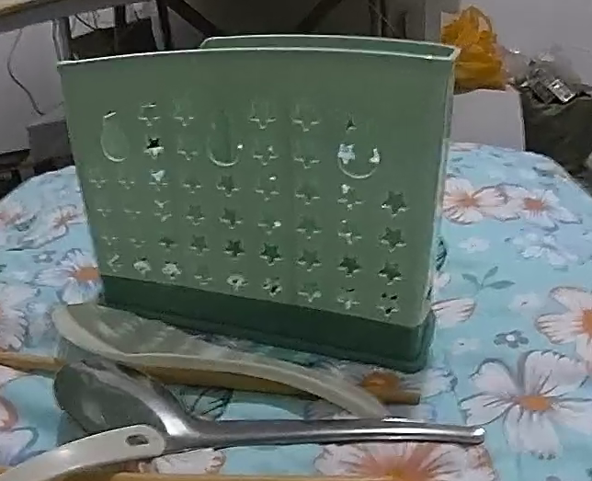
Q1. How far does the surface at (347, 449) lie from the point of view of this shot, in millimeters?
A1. 205 millimeters

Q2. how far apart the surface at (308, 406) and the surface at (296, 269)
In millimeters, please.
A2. 63 millimeters

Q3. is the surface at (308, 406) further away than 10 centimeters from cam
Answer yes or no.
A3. Yes

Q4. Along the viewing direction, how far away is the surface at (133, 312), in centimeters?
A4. 30.2 centimeters

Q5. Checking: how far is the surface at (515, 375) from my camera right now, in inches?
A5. 9.4 inches

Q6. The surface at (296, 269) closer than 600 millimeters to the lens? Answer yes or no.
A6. Yes

